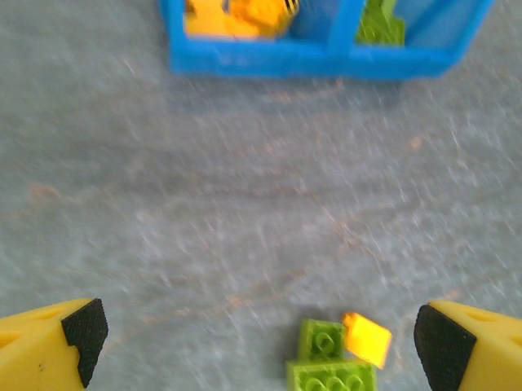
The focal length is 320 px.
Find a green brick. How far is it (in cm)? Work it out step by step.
Position in the image: (354, 375)
Endpoints: (287, 375), (374, 375)
Size in pixels = 374 - 287 = 87 px
Physical size: about 6.7 cm
Distance = focal length * physical size / size in pixels = 320 * 6.7 / 87 = 24.6 cm
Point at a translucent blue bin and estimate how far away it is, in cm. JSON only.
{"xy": [318, 48], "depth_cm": 29.5}
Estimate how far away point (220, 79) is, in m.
0.324
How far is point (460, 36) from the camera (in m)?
0.328
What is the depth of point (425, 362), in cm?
8.9
